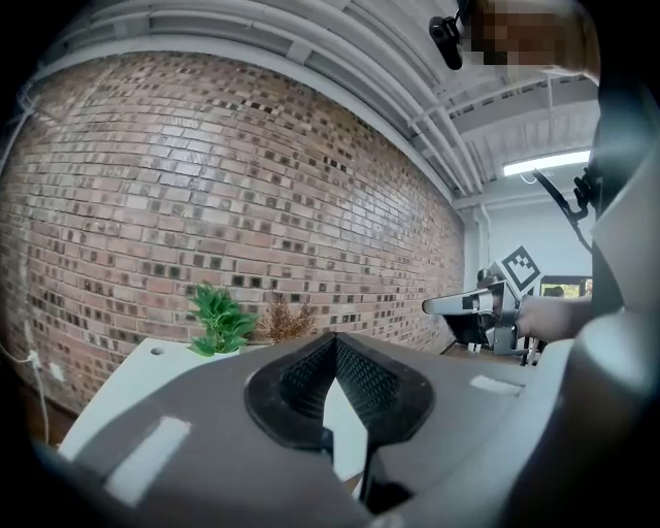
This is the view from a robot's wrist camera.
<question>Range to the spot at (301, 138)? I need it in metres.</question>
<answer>0.728 metres from the camera.</answer>
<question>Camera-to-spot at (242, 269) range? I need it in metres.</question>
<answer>0.594 metres or so.</answer>
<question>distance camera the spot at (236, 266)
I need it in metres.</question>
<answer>Depth: 0.581 metres.</answer>
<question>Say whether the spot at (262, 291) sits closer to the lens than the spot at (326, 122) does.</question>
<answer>yes</answer>
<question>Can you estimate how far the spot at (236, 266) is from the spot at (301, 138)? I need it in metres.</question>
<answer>Just about 0.753 metres.</answer>
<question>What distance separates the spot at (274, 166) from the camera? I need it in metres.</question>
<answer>The spot at (274, 166) sits about 0.658 metres away.</answer>
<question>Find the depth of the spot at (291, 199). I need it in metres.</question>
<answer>0.707 metres from the camera.</answer>
